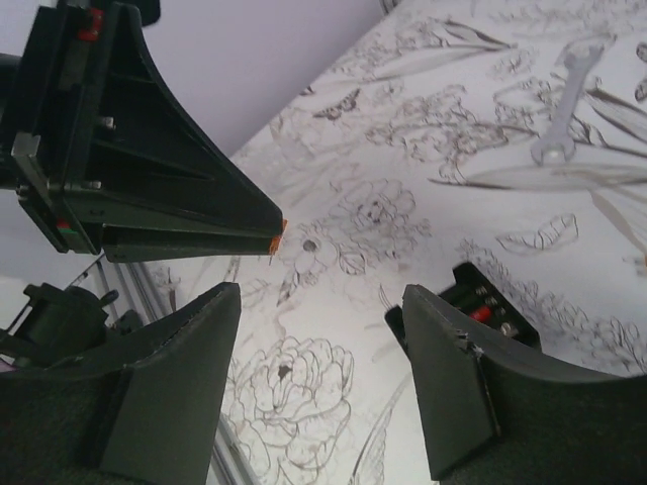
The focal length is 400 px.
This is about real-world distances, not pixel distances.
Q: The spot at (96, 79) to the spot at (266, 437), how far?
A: About 0.311 m.
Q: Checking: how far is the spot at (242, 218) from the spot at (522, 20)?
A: About 0.581 m.
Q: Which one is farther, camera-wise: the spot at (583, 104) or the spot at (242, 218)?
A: The spot at (583, 104).
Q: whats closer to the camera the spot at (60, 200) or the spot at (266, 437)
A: The spot at (60, 200).
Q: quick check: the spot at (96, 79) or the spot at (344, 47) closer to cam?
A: The spot at (96, 79).
